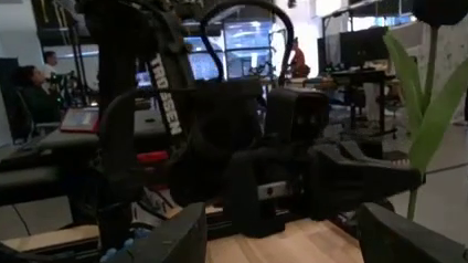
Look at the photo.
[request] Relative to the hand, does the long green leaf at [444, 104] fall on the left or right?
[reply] Right.
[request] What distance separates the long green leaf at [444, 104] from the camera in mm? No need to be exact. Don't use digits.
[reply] Two hundred twenty-four millimetres.
